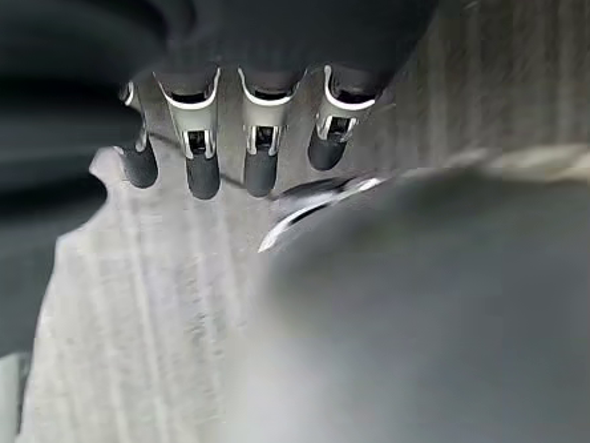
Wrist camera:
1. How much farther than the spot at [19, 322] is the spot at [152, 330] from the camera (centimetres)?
59.8 cm.
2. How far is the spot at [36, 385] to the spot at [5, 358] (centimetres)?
79.7 cm.
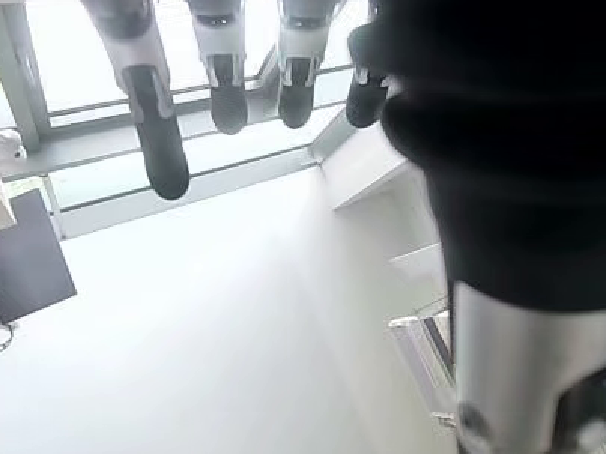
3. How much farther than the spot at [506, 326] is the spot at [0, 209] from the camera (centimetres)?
86.0 cm.
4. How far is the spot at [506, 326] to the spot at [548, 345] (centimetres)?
0.5 cm.
